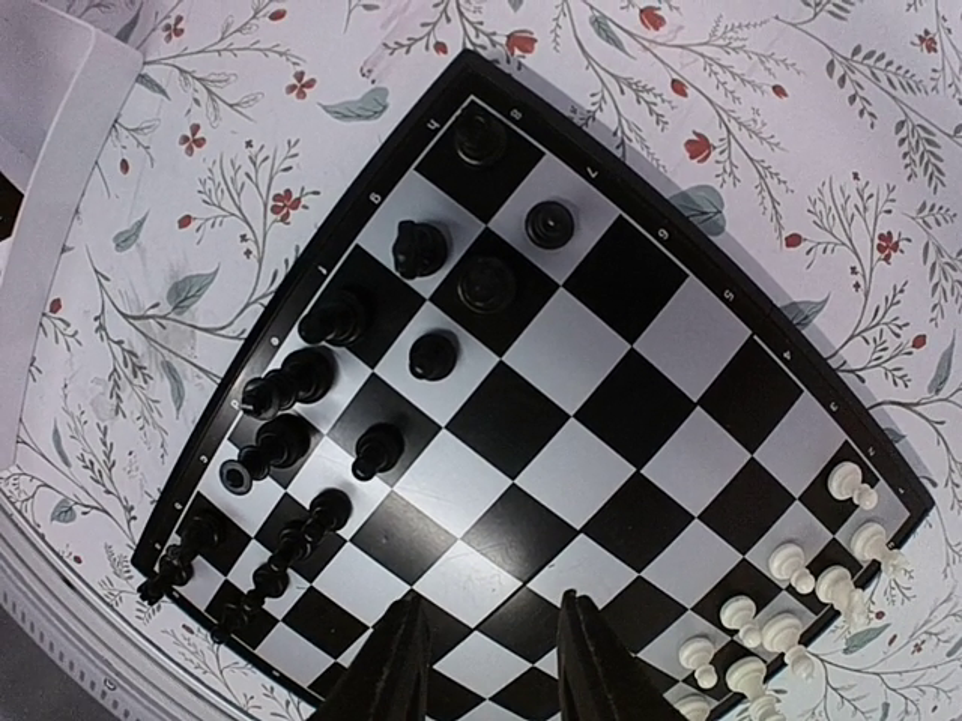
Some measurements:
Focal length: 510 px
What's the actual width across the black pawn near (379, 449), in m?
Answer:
Somewhere near 0.015 m.
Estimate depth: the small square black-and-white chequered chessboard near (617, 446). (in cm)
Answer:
Estimated at 17.4 cm.
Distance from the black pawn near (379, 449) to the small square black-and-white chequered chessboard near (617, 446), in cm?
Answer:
Close to 8.3 cm.
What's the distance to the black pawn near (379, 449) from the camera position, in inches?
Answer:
The black pawn near (379, 449) sits about 6.9 in away.
